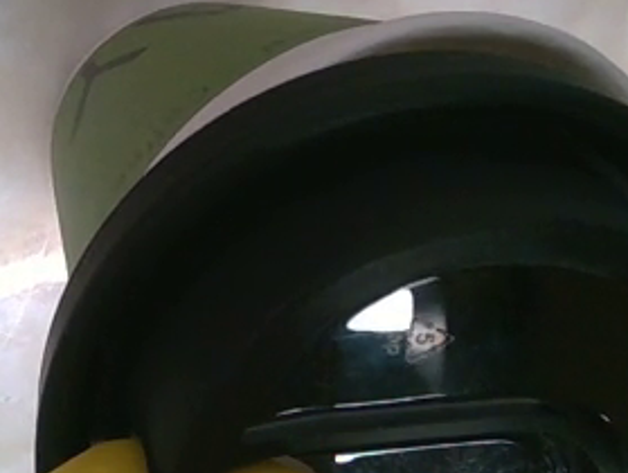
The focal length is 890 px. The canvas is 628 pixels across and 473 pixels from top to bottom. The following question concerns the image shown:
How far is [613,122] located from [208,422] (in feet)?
0.166

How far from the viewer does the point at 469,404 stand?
93 mm

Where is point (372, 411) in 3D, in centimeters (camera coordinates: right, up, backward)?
(0.5, -1.7, -9.0)

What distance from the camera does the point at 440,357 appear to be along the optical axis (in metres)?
0.092

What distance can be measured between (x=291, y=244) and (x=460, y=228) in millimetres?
15

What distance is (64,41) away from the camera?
0.627 feet

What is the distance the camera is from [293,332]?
79mm

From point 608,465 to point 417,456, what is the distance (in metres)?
0.021

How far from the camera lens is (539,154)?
0.094 metres

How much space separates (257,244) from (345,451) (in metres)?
0.023

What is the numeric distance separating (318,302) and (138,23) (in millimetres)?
135

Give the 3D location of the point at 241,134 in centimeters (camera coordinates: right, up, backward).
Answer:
(-0.7, 1.0, -8.6)

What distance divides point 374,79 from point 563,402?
39 mm

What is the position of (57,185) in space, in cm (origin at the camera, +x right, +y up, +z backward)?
(-5.6, 1.1, -18.9)

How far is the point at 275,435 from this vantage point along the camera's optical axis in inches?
3.39

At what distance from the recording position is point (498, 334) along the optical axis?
0.092 metres

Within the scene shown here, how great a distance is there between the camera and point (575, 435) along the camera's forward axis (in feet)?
0.323

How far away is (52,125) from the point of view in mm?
197
